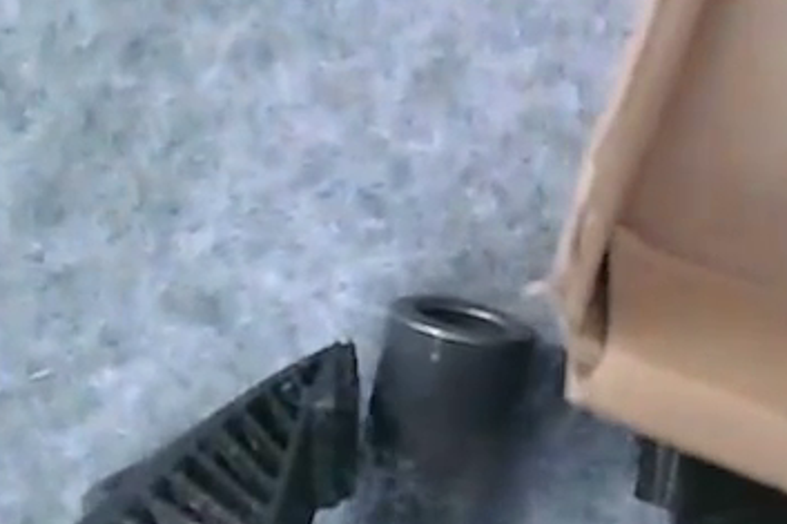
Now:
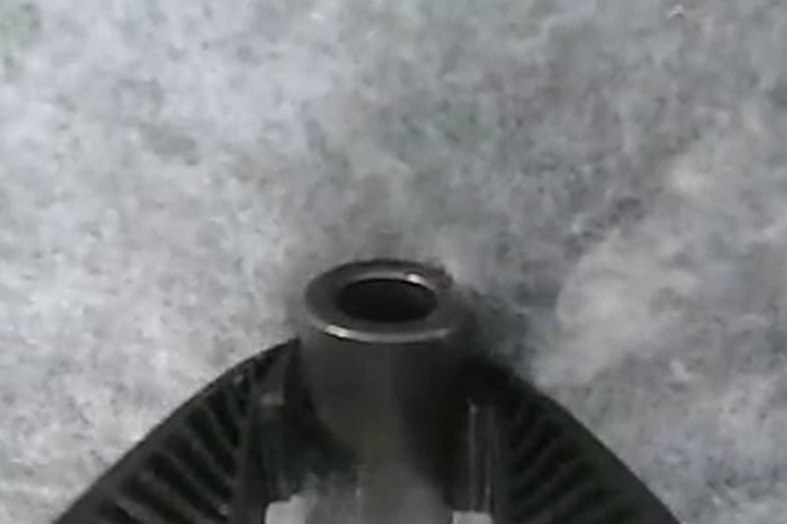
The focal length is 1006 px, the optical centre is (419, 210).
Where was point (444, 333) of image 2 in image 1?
moved
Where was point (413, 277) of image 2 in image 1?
moved
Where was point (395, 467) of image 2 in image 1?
moved
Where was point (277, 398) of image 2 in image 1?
on the gripper
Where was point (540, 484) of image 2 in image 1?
on the gripper
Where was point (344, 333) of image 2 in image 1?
moved
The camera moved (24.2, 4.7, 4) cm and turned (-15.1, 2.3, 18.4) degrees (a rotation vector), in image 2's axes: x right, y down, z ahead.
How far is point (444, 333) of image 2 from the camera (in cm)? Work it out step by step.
Same point in image 1: it moved, so can't triangulate
Depth by eye: about 10.6 cm
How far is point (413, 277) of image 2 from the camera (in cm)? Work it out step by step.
Same point in image 1: it moved, so can't triangulate
Depth by eye: about 11.5 cm
